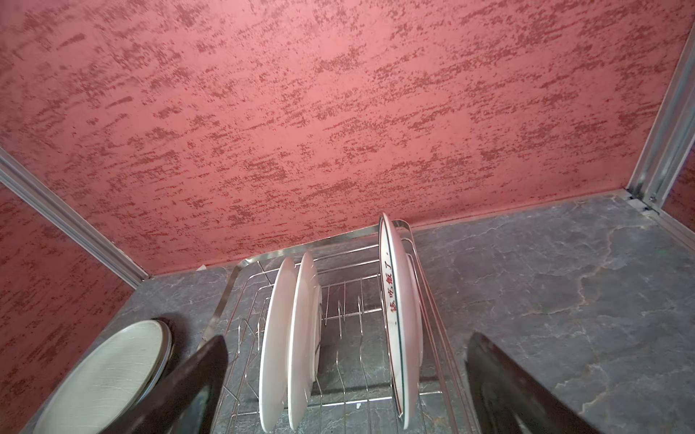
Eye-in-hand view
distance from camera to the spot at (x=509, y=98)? 0.373 m
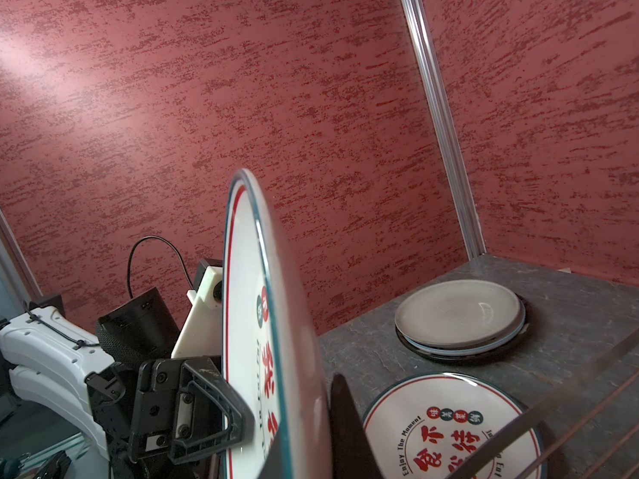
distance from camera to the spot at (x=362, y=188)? 0.747 m
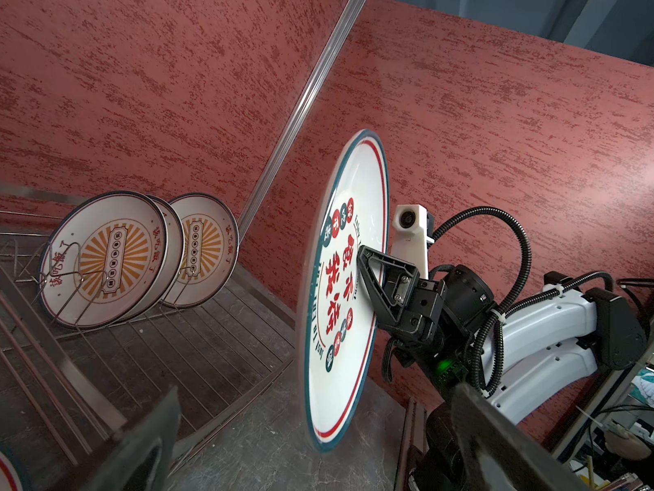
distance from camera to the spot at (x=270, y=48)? 0.720 m
